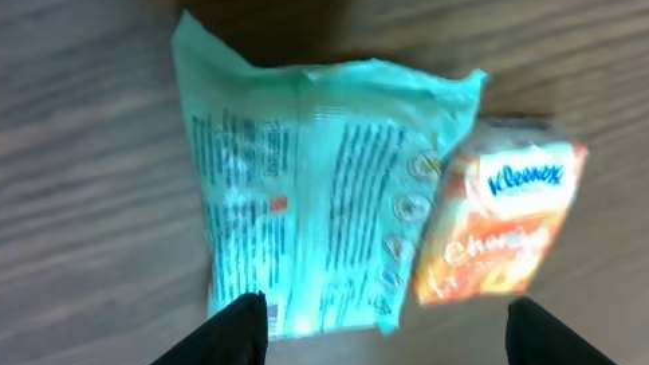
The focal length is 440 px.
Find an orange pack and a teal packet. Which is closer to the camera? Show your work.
Orange pack: at (503, 230), depth ≈ 15.8 cm
Teal packet: at (306, 192), depth ≈ 12.4 cm
Depths: 12.4 < 15.8
Closer to the camera: teal packet
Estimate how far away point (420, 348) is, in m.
0.238
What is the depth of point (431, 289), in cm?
16.8
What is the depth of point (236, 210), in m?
0.122
